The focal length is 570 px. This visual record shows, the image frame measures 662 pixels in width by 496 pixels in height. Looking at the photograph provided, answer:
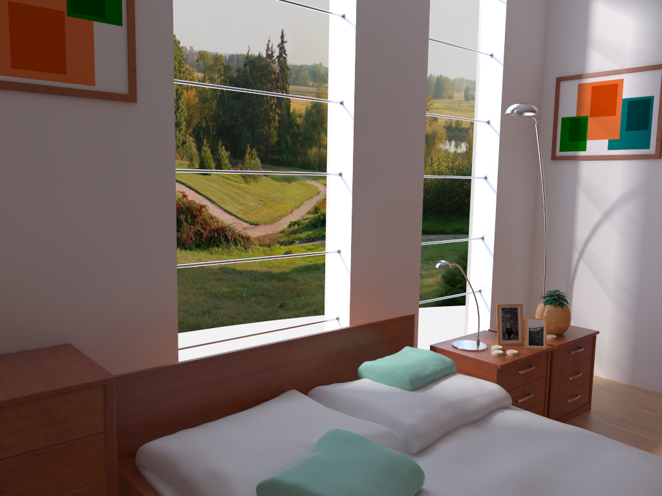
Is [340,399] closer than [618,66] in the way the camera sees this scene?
Yes

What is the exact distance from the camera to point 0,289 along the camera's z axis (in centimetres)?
179

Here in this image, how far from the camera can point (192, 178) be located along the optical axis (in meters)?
4.42

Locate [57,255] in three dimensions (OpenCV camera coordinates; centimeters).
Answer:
(-90, 2, 188)

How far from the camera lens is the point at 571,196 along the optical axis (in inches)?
142

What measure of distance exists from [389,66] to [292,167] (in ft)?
7.14

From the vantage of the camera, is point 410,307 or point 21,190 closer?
point 21,190

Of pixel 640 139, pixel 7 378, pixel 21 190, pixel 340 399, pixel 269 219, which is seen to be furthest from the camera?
pixel 269 219

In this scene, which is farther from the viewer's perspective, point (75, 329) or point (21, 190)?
point (75, 329)

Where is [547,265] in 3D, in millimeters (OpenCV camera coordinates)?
(1422, 117, 3758)

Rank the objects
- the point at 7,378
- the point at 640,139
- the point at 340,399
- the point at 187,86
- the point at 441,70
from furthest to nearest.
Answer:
the point at 441,70 → the point at 187,86 → the point at 640,139 → the point at 340,399 → the point at 7,378

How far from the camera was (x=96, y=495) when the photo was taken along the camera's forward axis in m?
1.63

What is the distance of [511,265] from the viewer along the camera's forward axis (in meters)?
3.67

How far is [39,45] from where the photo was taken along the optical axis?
5.85 feet

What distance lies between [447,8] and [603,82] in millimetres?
2264

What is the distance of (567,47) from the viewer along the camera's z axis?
3.56m

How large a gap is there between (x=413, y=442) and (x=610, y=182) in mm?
2333

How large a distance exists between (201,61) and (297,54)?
0.83m

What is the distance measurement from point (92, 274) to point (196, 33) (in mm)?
2906

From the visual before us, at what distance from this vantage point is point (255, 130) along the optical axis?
467 cm

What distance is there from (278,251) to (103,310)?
292cm

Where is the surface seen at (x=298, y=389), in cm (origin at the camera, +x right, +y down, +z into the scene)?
(-13, 57, 229)

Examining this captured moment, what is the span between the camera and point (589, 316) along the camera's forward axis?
3.57m
